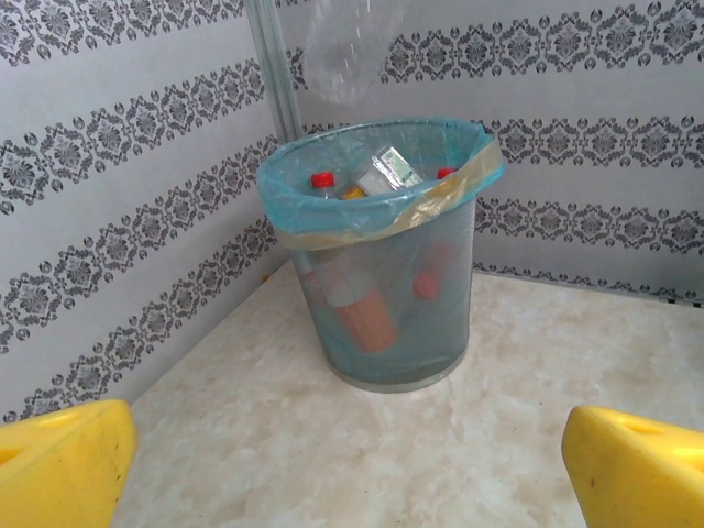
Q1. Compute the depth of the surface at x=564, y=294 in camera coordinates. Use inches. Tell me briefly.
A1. The surface at x=564, y=294 sits about 26.0 inches away.

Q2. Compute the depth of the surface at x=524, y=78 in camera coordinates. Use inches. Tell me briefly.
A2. The surface at x=524, y=78 sits about 24.0 inches away.

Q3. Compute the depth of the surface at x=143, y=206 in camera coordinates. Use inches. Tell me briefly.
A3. The surface at x=143, y=206 sits about 24.2 inches away.

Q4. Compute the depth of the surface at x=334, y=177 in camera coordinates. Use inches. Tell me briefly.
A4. The surface at x=334, y=177 sits about 24.3 inches away.

